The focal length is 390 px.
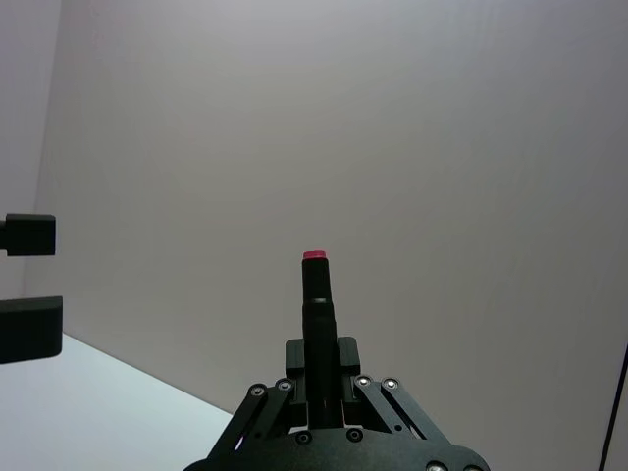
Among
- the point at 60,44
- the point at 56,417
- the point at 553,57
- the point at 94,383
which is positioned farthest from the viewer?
the point at 60,44

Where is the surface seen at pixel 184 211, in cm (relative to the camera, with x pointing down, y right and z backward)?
(-3.9, -20.2, -61.8)

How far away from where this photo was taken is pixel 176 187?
24.67 inches

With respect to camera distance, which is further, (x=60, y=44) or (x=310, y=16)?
(x=60, y=44)

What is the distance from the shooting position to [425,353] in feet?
1.486

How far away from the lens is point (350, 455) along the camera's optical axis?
0.107 m

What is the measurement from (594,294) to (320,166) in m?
0.336

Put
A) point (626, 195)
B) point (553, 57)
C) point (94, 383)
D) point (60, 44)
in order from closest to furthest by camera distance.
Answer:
point (626, 195)
point (553, 57)
point (94, 383)
point (60, 44)

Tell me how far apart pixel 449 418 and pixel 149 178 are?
1.877ft

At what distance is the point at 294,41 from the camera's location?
0.533m

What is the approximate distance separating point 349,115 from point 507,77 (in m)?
0.184

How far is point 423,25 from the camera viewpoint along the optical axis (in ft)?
1.496

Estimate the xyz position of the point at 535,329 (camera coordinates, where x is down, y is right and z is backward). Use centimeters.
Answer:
(9.8, 23.5, -40.2)

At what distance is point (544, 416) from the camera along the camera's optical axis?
1.306 ft

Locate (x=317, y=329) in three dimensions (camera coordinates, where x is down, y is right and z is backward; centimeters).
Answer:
(4.1, 0.3, -17.1)

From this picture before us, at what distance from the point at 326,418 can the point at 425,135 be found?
1.250 feet

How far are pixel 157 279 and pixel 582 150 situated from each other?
612 millimetres

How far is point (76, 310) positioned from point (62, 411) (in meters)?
0.278

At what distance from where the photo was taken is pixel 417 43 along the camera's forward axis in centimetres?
45.9

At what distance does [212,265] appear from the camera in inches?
23.41

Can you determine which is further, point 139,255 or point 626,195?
point 139,255

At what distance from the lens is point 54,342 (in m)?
0.210

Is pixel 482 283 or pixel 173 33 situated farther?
pixel 173 33
